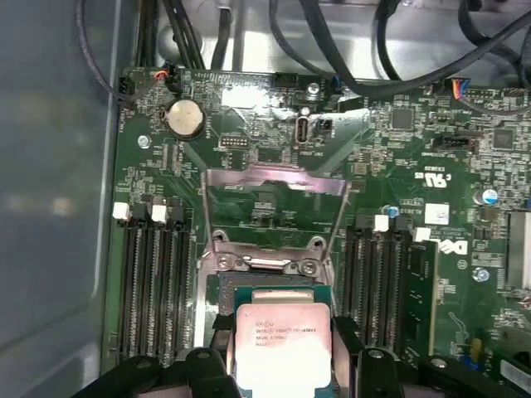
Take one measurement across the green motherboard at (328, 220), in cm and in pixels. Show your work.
Physical size ≈ 21.7 cm
Opposite edges: (117, 219), (507, 221)
Size in the image = √((507 − 117)² + (221 − 219)²) = 390 px
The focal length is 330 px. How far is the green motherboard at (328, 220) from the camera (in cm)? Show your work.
Depth = focal length × physical size / size in the image = 330 × 21.7 / 390 = 18.4 cm
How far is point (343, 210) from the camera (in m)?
0.19
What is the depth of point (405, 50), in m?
0.20
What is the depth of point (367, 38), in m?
0.20
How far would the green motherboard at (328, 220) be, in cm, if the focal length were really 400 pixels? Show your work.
Depth = focal length × physical size / size in the image = 400 × 21.7 / 390 = 22.3 cm
